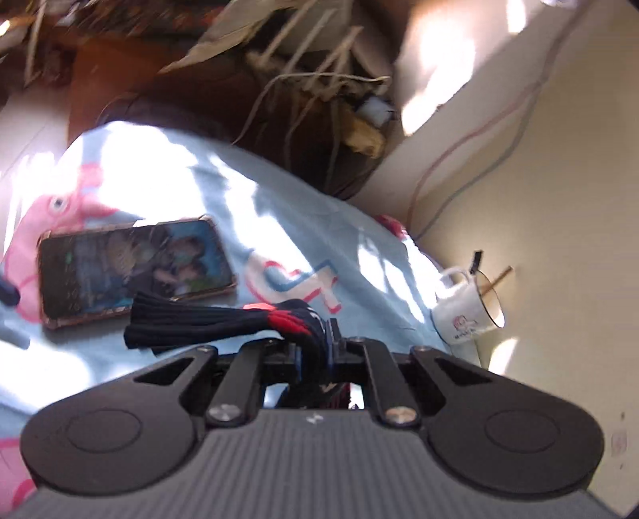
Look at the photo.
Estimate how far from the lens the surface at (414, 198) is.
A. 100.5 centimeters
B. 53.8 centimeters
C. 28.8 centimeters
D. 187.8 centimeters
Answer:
B
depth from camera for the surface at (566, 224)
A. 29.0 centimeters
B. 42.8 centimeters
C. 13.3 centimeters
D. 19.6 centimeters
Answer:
A
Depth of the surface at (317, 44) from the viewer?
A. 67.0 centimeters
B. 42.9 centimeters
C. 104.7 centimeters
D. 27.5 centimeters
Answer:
B
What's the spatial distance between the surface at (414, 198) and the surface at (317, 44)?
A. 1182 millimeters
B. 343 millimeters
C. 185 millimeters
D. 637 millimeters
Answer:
B
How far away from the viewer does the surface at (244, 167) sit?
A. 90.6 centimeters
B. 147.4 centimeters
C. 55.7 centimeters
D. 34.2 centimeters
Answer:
D
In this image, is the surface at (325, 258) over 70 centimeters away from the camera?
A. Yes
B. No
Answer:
B
